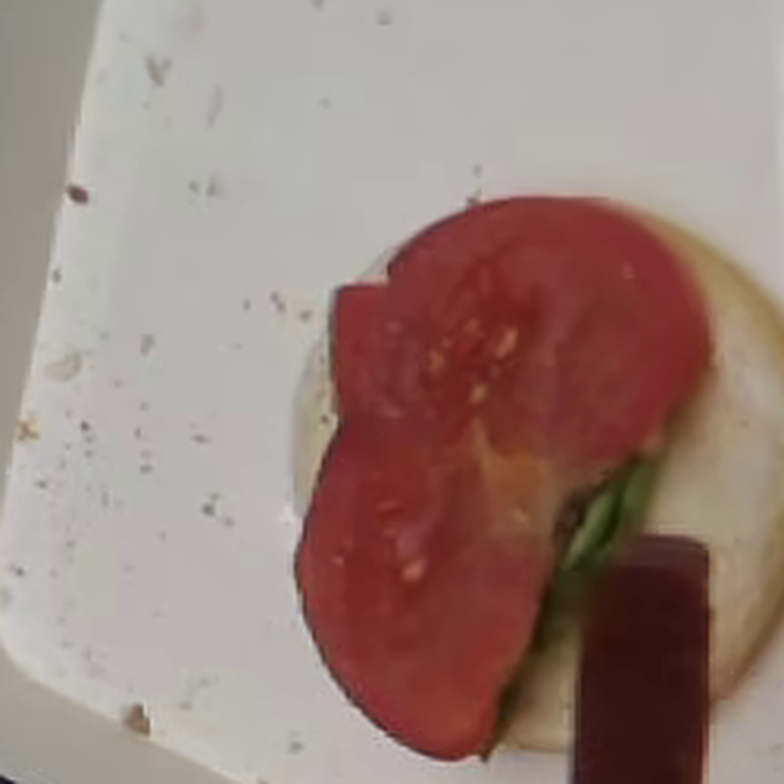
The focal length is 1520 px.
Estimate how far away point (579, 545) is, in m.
0.229
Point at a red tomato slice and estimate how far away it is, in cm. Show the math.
Position in the image: (529, 345)
Edge pixels: (329, 667), (595, 205)
Apparent span = √((595 - 329)² + (667 - 205)²) = 533 px
True span ≈ 8.5 cm
Depth = focal length × true span / apparent span = 1520 × 8.5 / 533 = 24.2 cm
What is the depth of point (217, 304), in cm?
28.5
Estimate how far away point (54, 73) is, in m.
0.291
